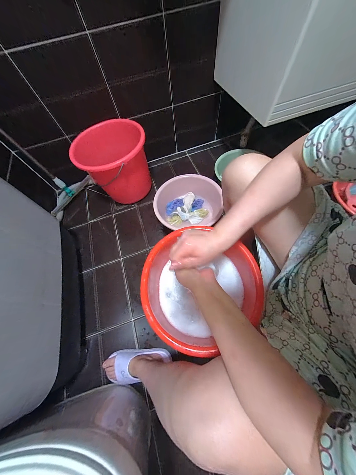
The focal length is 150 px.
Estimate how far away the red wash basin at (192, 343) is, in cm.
51.0
